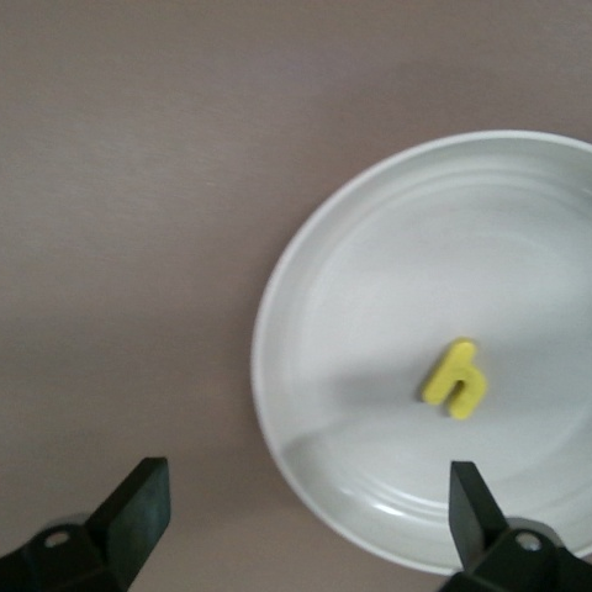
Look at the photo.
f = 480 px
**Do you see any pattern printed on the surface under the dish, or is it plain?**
Plain, no printed pattern

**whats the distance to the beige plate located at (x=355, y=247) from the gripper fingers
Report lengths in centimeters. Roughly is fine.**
9 centimetres

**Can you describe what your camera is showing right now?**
I see a pale round dish with a small yellow piece shaped like the letter h on it, resting on a brownish surface, with my two black gripper fingers at the bottom.

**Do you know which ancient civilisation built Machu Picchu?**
Machu Picchu was built by the Inca in the fifteenth century.

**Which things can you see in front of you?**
I can see a whitish plate, a yellow letter-shaped piece, a brownish surface and my black gripper fingers.

